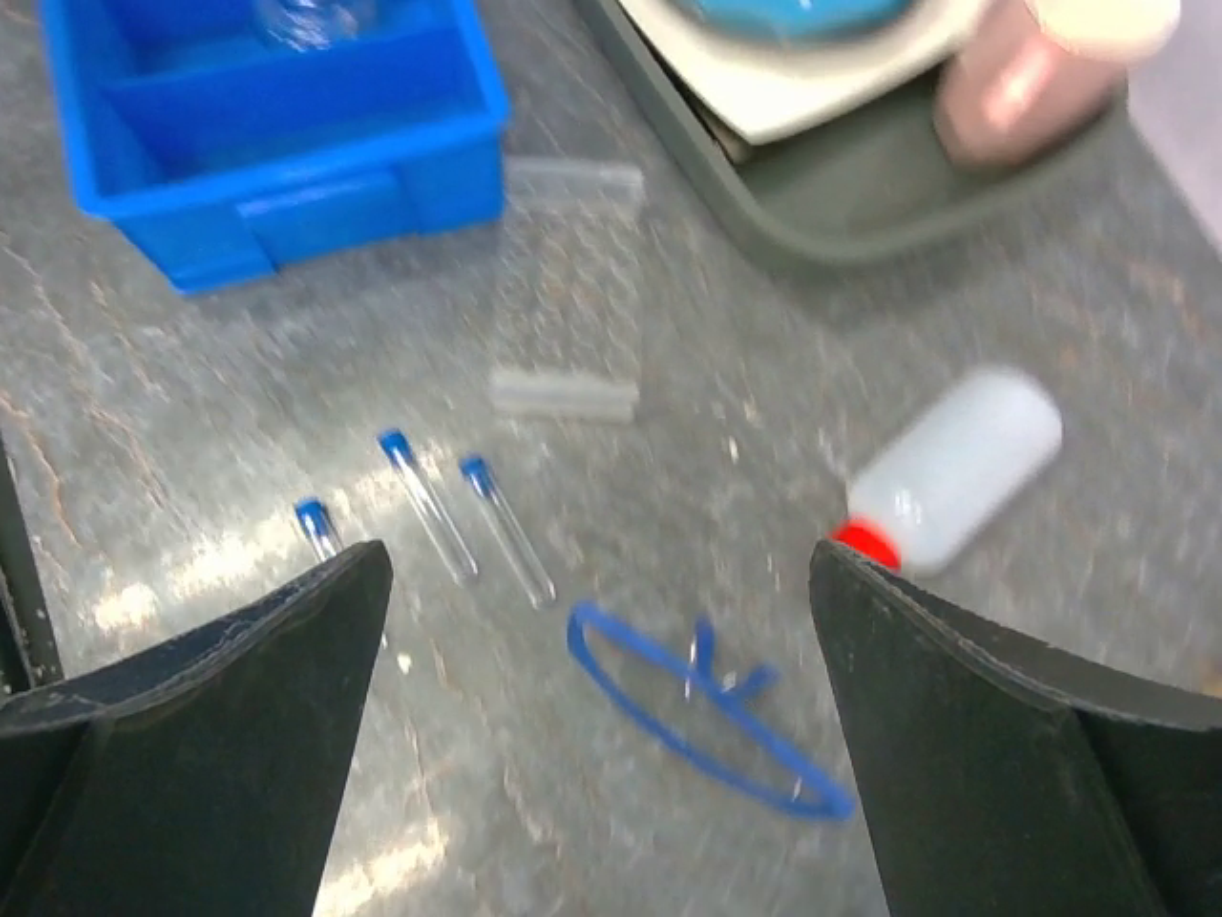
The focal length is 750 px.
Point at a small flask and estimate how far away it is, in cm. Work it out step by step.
Position in the image: (974, 449)
Opposite edges: (908, 432), (991, 516)
Size in pixels = √((991 − 908)² + (516 − 432)²) = 118 px
True size ≈ 5.8 cm
Distance = focal length × true size / size in pixels = 750 × 5.8 / 118 = 36.9 cm
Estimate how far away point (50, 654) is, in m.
0.357
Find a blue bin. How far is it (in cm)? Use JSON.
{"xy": [239, 153], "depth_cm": 42.4}
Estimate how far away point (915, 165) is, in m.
0.461
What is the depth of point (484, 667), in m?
0.371
